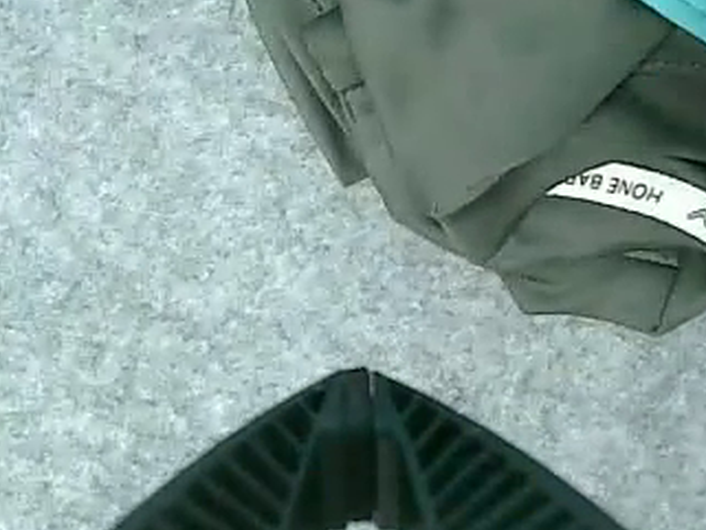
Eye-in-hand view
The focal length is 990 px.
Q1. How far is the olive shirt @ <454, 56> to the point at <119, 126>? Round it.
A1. 10 centimeters

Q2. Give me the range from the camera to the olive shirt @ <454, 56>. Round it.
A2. 20 centimeters

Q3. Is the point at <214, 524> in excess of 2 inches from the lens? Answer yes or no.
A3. yes

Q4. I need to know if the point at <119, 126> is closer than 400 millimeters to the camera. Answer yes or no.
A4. yes

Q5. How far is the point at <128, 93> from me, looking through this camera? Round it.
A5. 25 centimeters

